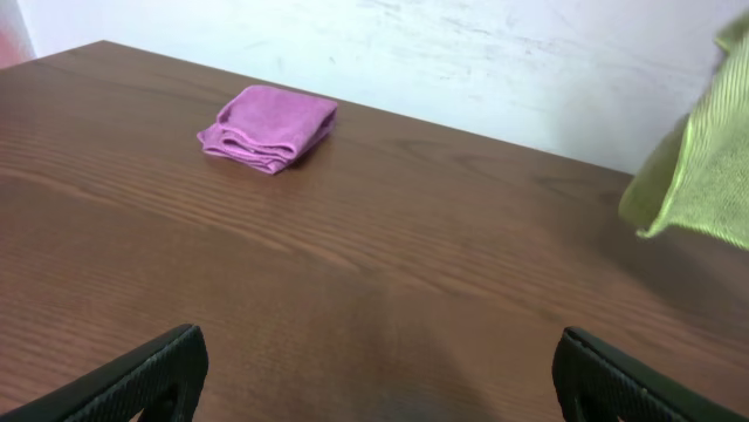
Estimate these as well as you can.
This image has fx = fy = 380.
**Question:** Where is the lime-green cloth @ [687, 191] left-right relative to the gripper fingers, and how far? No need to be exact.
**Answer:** For the lime-green cloth @ [687, 191]: 21 cm to the right.

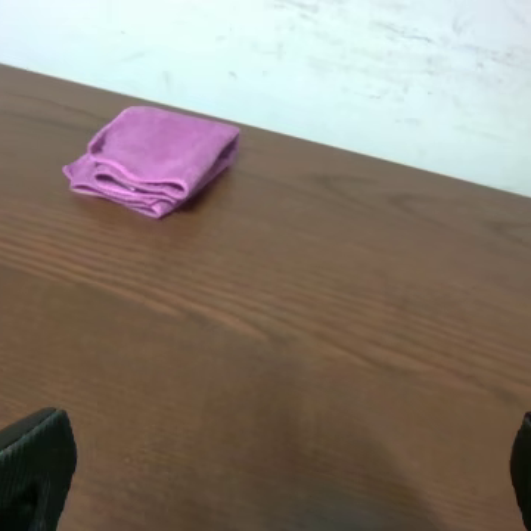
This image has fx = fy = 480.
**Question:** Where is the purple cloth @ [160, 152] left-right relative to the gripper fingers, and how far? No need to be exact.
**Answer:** For the purple cloth @ [160, 152]: 12 cm to the left.

